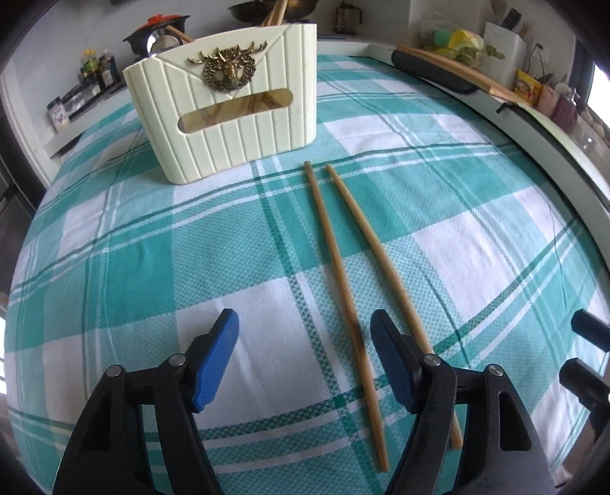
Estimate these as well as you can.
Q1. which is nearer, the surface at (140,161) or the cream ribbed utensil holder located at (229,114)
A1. The cream ribbed utensil holder located at (229,114)

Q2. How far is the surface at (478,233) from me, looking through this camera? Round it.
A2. ~16 cm

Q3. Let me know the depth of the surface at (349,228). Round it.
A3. ~16 cm

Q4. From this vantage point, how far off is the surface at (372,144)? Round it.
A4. ~22 cm

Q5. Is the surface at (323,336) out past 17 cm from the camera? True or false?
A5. False

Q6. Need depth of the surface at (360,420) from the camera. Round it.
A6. ~10 cm

